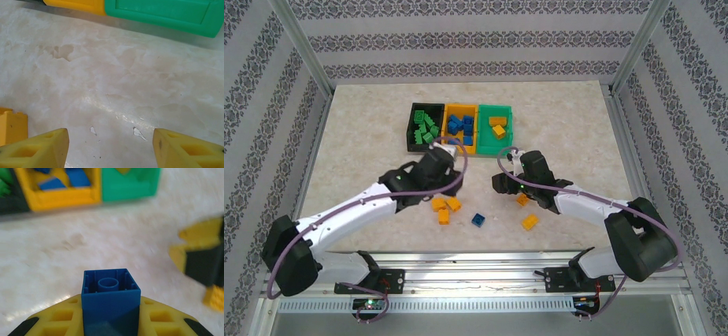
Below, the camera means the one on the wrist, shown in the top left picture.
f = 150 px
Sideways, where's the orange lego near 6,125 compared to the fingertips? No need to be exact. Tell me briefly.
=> My estimate is 130 mm left.
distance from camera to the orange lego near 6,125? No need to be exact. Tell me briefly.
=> Depth: 180 mm.
